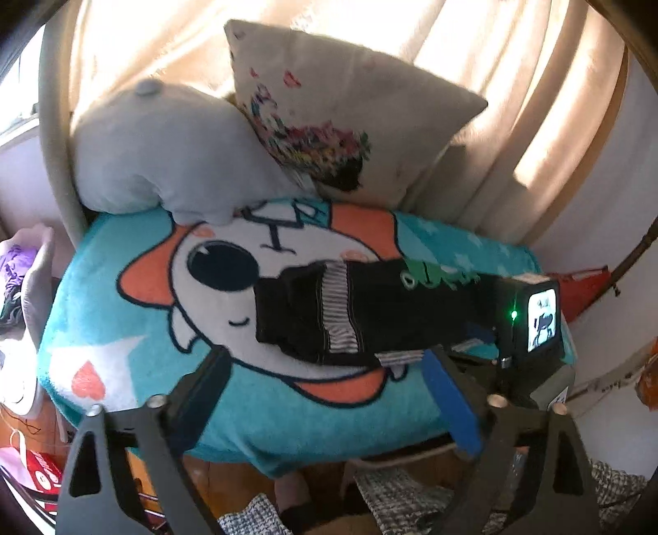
Check whether the distance from the camera to the grey plush at <165, 152> exceeds 40cm.
no

Check whether the distance from the camera to the spot at pixel <162, 160> exceeds 10cm.
yes

Check whether the distance from the camera to the spot at pixel <489, 96> exceeds 22cm.
yes

Check whether the distance from the camera to the spot at pixel <307, 213> exceeds 20cm.
yes

Check whether the distance from the camera to the spot at pixel <521, 272> exceeds 100cm.
no

Check whether the distance from the camera to the spot at pixel <225, 290> exceeds 42cm.
no

Tell me the distance from the viewpoint to the spot at pixel <138, 192>. [cm]
28.9cm

